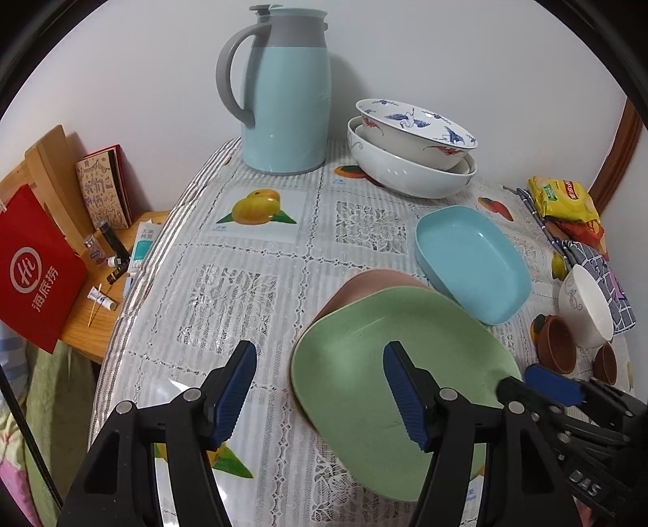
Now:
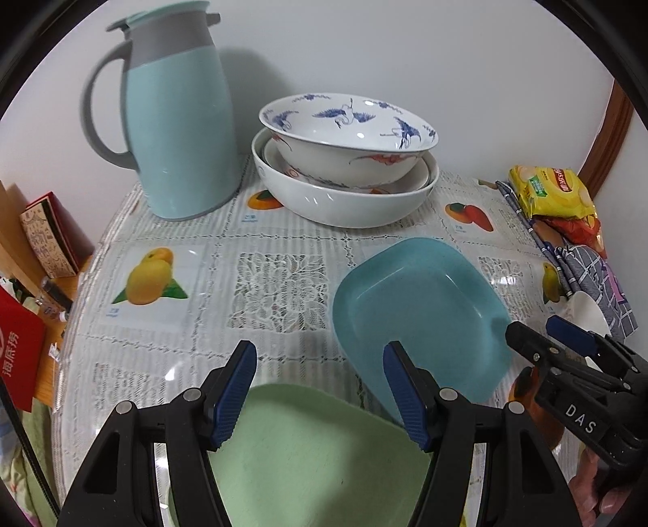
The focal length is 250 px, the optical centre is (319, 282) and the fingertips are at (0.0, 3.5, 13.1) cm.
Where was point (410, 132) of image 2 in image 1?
[456, 138]
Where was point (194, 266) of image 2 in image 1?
[300, 204]
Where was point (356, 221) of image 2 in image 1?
[422, 191]
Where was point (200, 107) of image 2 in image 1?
[310, 92]
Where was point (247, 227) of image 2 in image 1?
[338, 186]
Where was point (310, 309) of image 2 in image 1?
[395, 239]
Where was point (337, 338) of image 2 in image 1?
[415, 261]
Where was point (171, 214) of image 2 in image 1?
[269, 169]
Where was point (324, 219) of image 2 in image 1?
[401, 185]
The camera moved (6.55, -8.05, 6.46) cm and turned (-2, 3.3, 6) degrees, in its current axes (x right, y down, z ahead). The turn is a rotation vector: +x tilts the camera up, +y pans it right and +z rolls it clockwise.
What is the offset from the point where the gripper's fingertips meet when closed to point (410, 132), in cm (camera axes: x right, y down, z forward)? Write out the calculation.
Same point in image 1: (456, 138)
Lens distortion: too large to triangulate
Estimated depth ~ 23.3 cm
Right of the camera ~ 10.2 cm
Down from the camera ~ -16.9 cm
From the fingertips = (right, down, depth) - fingertips = (10.2, -16.9, 23.3) - (0.0, 3.5, 13.1) = (10.2, -20.4, 10.2) cm
Between the fingers? no
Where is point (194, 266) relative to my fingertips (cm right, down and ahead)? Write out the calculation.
Same point in image 1: (300, 204)
Lens distortion: too large to triangulate
Estimated depth ~ 20.7 cm
Right of the camera ~ -11.4 cm
Down from the camera ~ -1.5 cm
From the fingertips = (right, down, depth) - fingertips = (-11.4, -1.5, 20.7) - (0.0, 3.5, 13.1) = (-11.4, -5.0, 7.6) cm
Between the fingers? no
